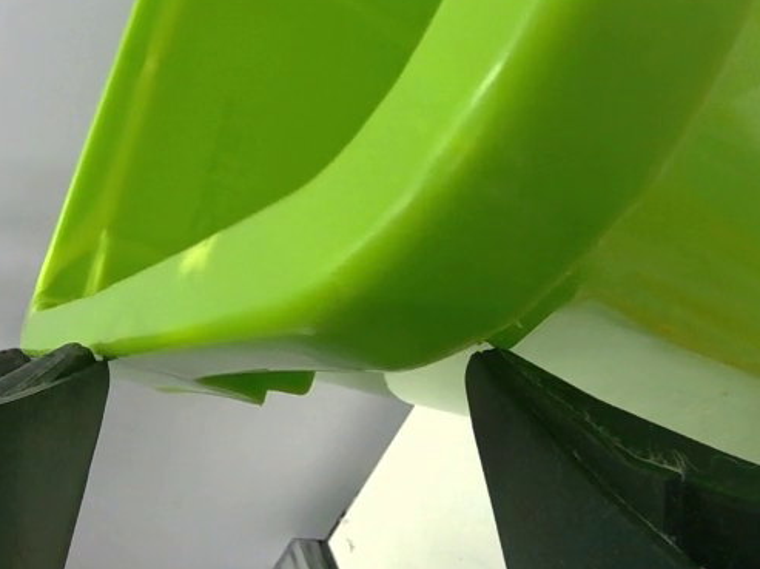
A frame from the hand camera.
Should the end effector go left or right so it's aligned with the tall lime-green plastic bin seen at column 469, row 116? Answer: right
